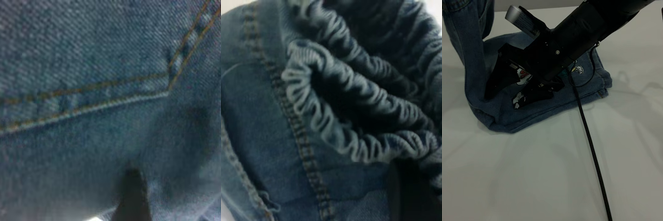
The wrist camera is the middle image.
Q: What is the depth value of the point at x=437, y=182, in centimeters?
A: About 11.3 cm.
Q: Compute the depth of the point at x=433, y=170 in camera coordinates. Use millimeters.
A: About 117 mm.
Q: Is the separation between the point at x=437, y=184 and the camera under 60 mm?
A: Nope.
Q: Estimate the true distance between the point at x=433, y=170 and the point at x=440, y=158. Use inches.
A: About 0.3 in.
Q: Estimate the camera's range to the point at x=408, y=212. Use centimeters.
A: About 8.4 cm.
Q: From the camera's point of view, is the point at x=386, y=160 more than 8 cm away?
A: Yep.
